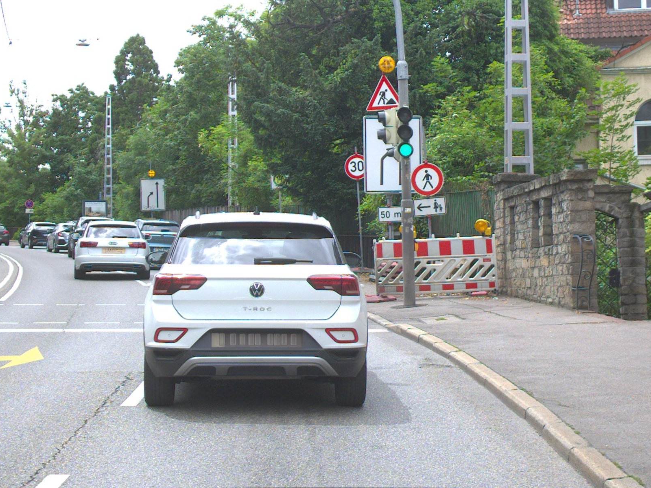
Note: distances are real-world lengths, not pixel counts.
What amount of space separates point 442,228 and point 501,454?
19.8 m

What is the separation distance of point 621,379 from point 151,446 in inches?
187

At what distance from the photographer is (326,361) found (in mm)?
10038

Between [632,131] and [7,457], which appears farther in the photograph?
[632,131]

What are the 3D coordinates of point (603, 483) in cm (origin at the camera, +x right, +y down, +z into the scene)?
(158, 136, 795)

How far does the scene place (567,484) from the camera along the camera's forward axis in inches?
326

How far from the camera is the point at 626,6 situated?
136 feet

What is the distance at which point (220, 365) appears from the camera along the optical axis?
1002cm

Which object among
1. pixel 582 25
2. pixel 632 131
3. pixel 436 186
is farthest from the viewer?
pixel 582 25

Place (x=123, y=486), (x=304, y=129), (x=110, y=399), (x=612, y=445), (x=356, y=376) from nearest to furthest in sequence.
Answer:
1. (x=123, y=486)
2. (x=612, y=445)
3. (x=356, y=376)
4. (x=110, y=399)
5. (x=304, y=129)

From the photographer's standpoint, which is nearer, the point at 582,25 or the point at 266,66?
the point at 266,66

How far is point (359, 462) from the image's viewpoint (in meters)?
9.14

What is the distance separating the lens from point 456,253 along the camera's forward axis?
78.3ft

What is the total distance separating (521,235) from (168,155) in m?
48.1

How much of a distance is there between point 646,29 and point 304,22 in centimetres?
1120

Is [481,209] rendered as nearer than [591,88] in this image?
Yes

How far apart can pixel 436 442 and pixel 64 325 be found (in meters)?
11.3

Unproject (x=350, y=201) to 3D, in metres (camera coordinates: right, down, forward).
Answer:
(0.63, -1.07, 35.66)

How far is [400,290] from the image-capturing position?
24.2m

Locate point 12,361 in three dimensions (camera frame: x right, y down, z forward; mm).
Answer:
(-3422, 1279, 15233)

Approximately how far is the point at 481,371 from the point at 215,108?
180ft

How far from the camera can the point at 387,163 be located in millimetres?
29183

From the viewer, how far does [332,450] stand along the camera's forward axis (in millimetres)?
9622
